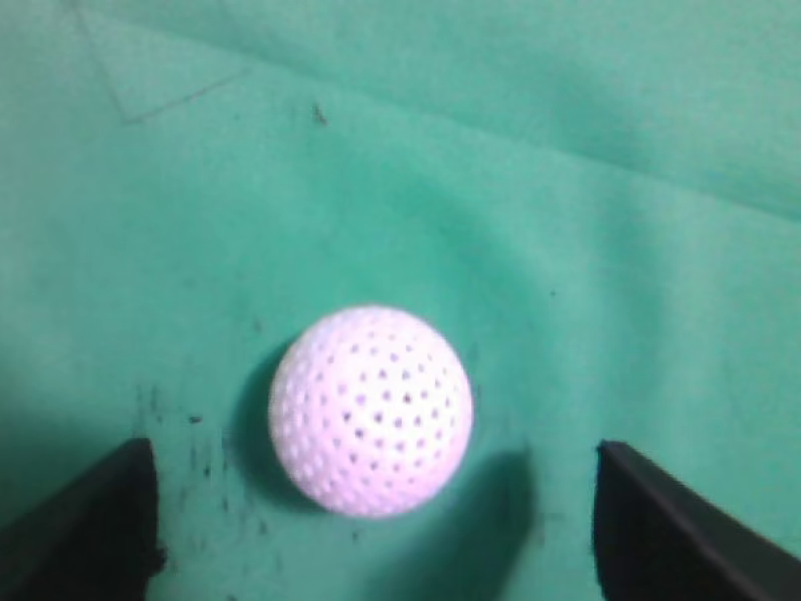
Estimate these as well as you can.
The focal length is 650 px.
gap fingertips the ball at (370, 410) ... 6 millimeters
